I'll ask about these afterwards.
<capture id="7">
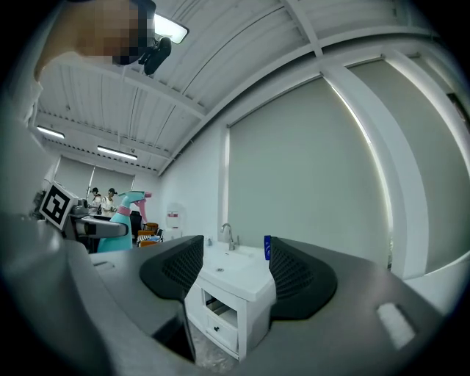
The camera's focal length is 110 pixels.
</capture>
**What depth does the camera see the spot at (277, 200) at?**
0.95 metres

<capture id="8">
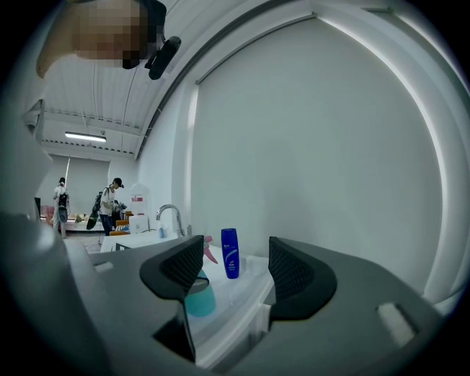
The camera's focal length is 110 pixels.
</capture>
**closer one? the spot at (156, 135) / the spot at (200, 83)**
the spot at (200, 83)

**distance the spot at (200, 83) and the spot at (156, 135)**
1.01 metres

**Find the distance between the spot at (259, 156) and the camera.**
0.52 metres

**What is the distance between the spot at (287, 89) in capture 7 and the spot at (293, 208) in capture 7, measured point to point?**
1.40 metres

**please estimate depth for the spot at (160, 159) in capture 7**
3.34 metres

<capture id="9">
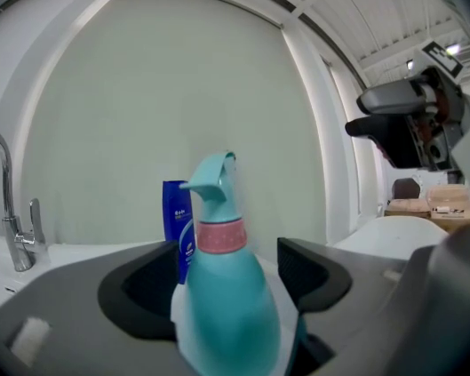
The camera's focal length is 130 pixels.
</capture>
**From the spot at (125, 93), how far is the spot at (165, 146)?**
0.25 metres

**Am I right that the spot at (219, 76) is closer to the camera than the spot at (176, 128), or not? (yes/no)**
no

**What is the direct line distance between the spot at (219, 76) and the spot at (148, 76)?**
0.30 metres

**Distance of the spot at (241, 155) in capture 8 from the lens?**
0.59 metres

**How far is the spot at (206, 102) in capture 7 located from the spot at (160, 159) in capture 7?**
2.80 metres

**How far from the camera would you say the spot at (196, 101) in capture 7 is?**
1.52 metres

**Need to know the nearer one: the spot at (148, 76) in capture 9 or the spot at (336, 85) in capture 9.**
the spot at (148, 76) in capture 9

